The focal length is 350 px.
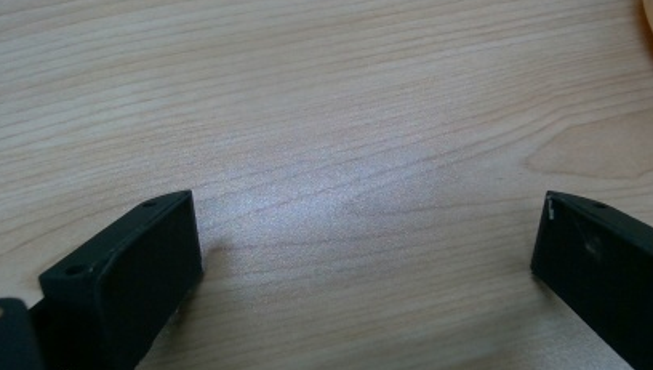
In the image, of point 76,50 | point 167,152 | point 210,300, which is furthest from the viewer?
point 76,50

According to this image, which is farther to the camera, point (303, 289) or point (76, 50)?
point (76, 50)

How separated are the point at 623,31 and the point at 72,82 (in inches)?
8.46

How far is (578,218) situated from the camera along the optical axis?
7.2cm

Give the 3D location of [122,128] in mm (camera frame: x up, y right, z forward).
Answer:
(19, -70, 119)

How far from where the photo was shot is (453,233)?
0.102 metres

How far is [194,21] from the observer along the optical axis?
14.2 cm

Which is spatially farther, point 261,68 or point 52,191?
point 261,68

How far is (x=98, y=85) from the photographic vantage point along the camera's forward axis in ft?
0.418

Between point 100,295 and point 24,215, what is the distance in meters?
0.075

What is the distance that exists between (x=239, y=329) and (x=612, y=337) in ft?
0.271

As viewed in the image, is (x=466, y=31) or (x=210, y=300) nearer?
(x=210, y=300)

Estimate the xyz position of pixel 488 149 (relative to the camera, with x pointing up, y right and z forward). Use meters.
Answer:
(0.012, 0.054, 0.114)

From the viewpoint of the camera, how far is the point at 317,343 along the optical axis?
8.9 centimetres

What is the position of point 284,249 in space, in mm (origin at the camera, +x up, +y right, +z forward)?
(-18, -12, 100)

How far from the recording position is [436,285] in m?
0.095

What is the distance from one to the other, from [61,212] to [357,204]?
0.090 meters

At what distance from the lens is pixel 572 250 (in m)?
0.074

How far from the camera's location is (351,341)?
89 millimetres

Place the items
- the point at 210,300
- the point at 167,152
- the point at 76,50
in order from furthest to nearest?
the point at 76,50 → the point at 167,152 → the point at 210,300

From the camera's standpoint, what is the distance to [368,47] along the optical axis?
0.135 meters

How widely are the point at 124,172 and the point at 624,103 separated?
0.174m
